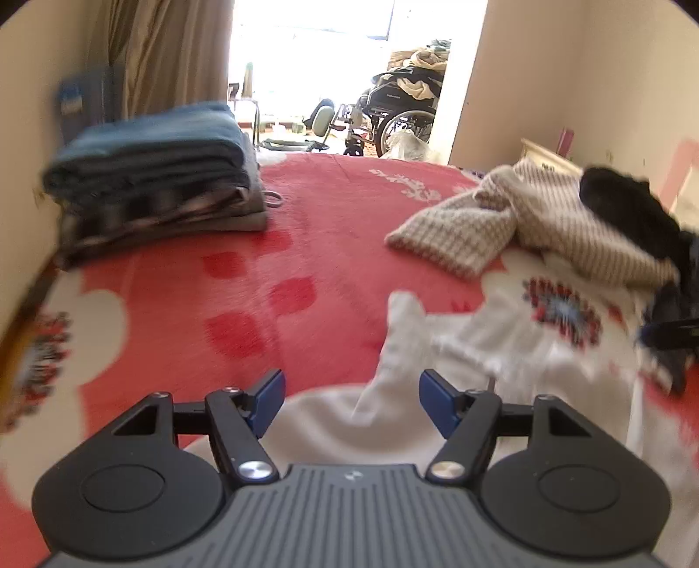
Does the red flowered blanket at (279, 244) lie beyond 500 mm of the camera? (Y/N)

N

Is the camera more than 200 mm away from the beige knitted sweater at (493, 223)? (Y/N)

Y

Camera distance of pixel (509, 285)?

368 mm.

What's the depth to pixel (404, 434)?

Somewhere near 177 mm.

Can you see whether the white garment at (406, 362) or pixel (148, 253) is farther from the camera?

Pixel (148, 253), it's more distant.

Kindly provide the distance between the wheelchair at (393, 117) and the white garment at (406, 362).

The distance is about 2092 mm.

